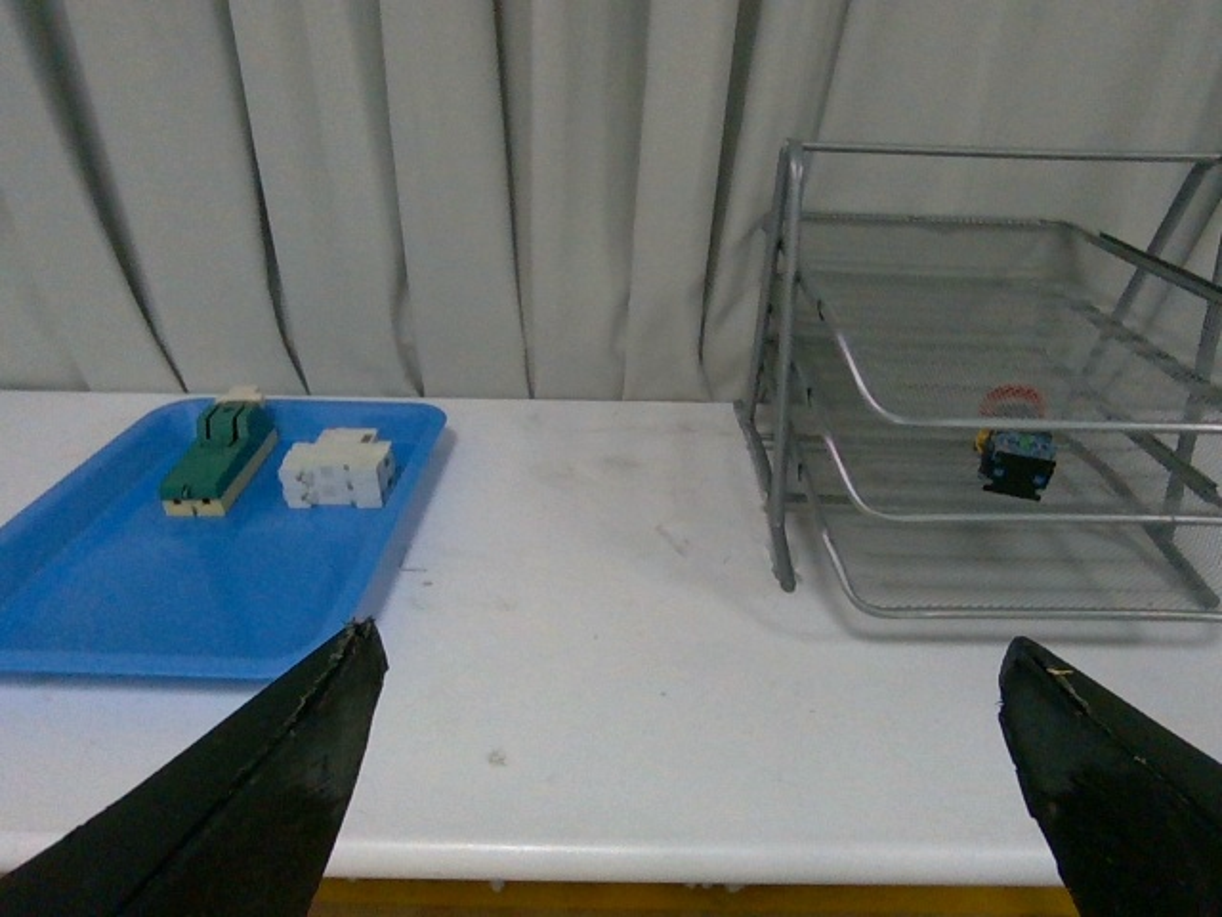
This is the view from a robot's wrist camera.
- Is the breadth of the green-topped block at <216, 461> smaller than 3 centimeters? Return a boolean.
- false
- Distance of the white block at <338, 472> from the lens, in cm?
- About 55.6 centimeters.
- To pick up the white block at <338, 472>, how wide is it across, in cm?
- 8.2 centimeters
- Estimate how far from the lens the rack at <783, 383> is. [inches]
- Around 19.6 inches.
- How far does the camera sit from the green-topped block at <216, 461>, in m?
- Roughly 0.572 meters.
